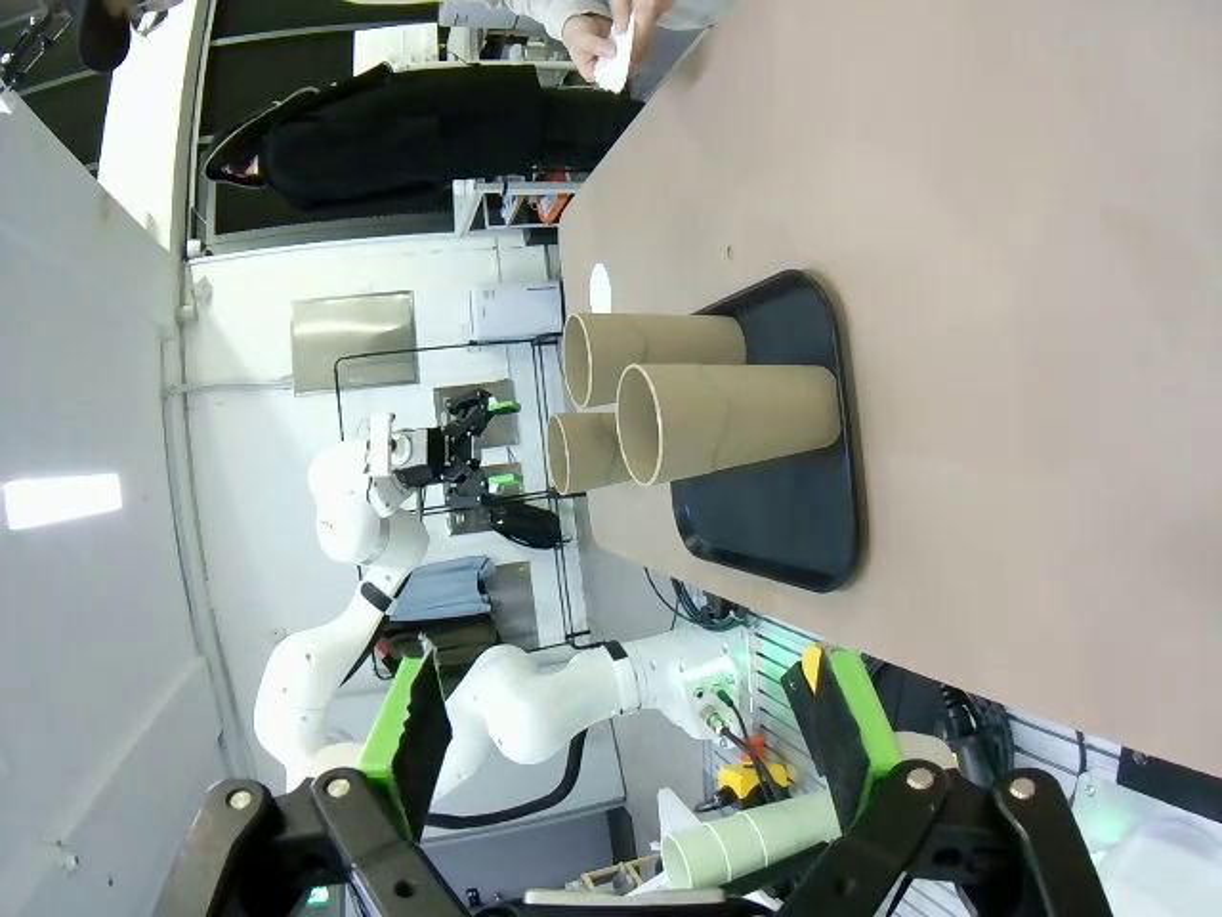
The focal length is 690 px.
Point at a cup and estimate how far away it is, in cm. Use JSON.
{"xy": [600, 344], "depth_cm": 57.1}
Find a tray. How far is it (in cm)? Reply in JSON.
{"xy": [778, 520], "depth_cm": 62.3}
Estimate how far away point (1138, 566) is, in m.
0.28
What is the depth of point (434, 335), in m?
4.24
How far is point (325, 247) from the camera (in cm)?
403.1
